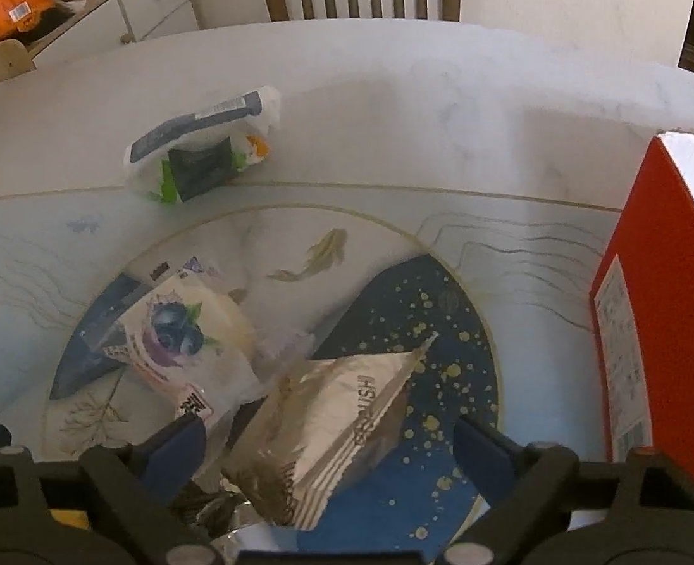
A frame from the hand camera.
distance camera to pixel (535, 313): 23 cm
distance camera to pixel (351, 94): 37 cm
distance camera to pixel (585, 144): 31 cm
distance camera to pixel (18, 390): 23 cm
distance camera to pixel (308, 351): 23 cm
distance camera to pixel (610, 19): 89 cm
